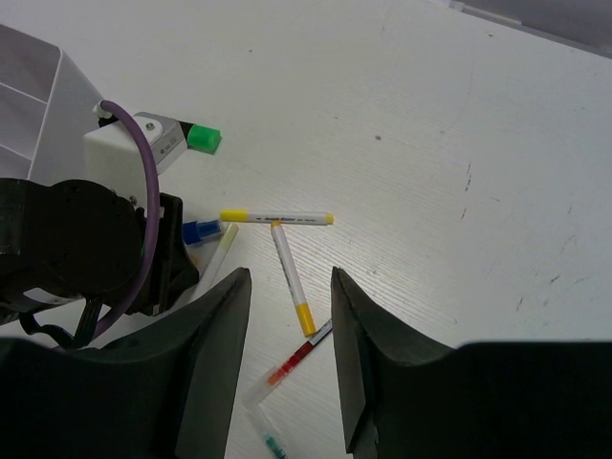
(1) How far do you reckon the spot at pixel (214,290) is from the spot at pixel (471,356) in centimetres? Number only.
Solution: 9.6
(2) From where this photo was taken, how far away is the spot at pixel (214,290) in centimetres? Number only.
Solution: 11.9
(3) depth from camera for the spot at pixel (220,360)
Give it in centimetres. Number only.
Solution: 10.1
(4) The spot at pixel (343,195) is how far from the camera in centimetres? Number only.
Solution: 41.2
